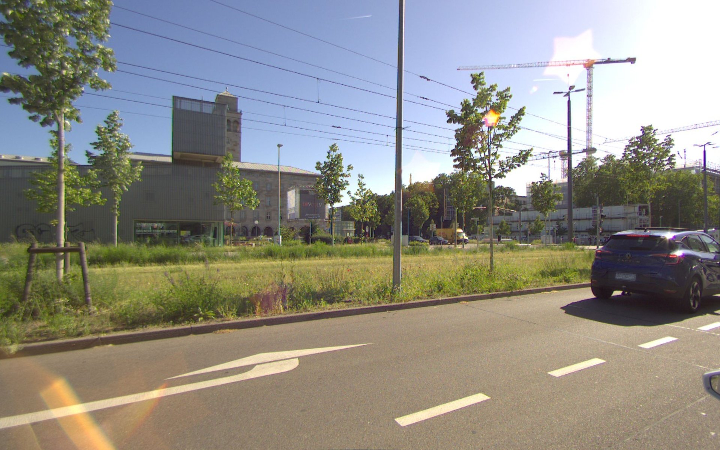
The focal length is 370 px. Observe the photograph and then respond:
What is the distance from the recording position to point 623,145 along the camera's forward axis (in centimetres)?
1649

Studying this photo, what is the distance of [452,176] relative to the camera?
25586 mm

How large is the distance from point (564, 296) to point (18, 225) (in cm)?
3712

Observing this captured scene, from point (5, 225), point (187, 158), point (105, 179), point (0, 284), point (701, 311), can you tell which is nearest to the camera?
point (0, 284)

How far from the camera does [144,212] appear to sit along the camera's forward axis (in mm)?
32361

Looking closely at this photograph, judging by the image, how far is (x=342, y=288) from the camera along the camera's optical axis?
8.00 metres

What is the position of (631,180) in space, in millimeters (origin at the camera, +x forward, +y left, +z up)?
(16873, -12273, 2069)

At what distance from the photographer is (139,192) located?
106 ft

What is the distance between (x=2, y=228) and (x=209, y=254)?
24708mm

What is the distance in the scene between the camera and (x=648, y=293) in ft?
22.9

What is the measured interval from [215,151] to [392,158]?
3146 cm

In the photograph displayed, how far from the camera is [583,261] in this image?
26.0 feet

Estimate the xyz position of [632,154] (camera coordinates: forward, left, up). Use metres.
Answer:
(16.26, -11.90, 3.09)

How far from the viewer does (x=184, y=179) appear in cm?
3379

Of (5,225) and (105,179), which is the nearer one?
(105,179)

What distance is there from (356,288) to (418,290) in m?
1.43

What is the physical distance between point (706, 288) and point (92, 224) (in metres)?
37.4

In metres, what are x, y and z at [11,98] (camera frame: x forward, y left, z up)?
(5.40, 5.15, 1.81)

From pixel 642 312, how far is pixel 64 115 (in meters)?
10.5

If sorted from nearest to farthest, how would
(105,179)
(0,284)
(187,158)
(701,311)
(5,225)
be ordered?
(0,284), (701,311), (105,179), (5,225), (187,158)

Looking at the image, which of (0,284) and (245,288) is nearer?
(0,284)

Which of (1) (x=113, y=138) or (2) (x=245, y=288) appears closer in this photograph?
(2) (x=245, y=288)

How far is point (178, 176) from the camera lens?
110 ft
